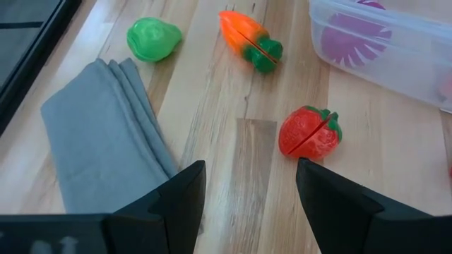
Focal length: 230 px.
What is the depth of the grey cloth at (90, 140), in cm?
26.0
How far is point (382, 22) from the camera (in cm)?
14.1
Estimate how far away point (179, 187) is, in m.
0.08
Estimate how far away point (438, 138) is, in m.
0.18
